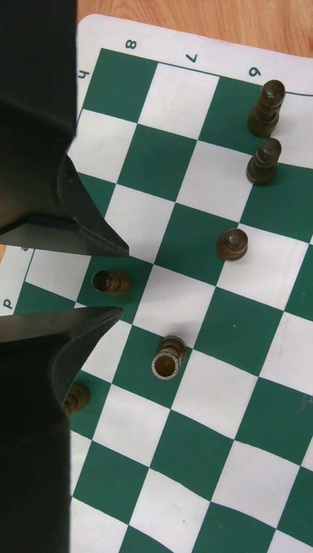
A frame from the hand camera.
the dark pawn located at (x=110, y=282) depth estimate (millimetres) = 142
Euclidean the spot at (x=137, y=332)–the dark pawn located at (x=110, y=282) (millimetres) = 37
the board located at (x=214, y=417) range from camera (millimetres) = 154
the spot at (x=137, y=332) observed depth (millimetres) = 162
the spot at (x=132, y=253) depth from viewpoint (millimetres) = 163
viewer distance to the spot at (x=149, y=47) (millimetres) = 163
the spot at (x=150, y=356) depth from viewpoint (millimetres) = 161
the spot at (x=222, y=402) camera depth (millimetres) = 154
